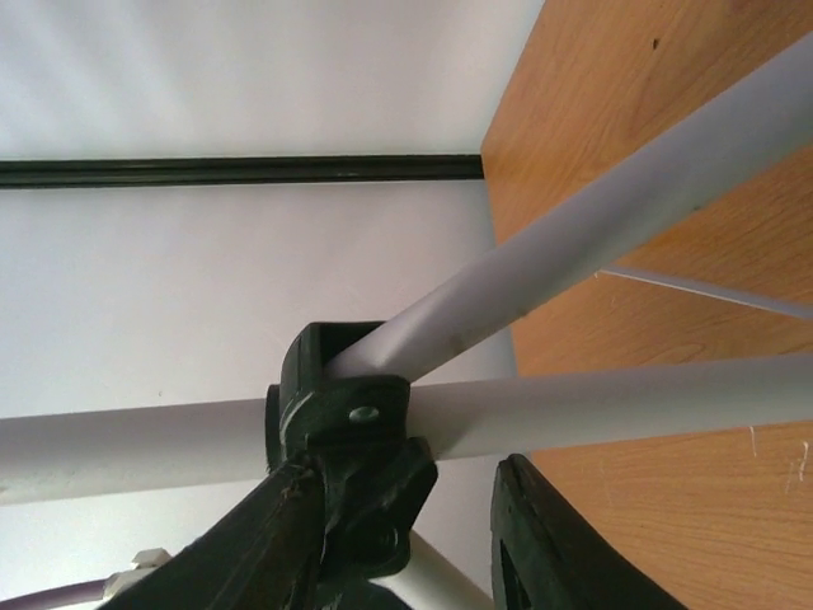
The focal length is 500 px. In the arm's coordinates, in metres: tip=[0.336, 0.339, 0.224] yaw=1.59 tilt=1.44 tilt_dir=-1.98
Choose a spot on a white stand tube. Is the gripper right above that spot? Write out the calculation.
White stand tube: at (757, 121)
Spot straight below the gripper: (413, 471)
Gap right in the image ≈ 0.025 m
Gap up in the image ≈ 0.061 m
Image right, in the arm's axes = (cos(yaw), sin(yaw)) = (cos(1.59), sin(1.59)) = (-0.019, 1.000)
Image up, in the arm's axes = (-sin(yaw), cos(yaw)) = (-1.000, -0.019)
Move = gap right × image right + gap up × image up = 0.025 × (-0.019, 1.000) + 0.061 × (-1.000, -0.019) = (-0.061, 0.024) m
Target = tip + move = (0.336, 0.339) + (-0.061, 0.024) = (0.275, 0.363) m
Distance to move = √((-0.061)² + 0.024²) = 0.066 m
Lined up (within 0.02 m)? 0.066 ≥ 0.02, so no
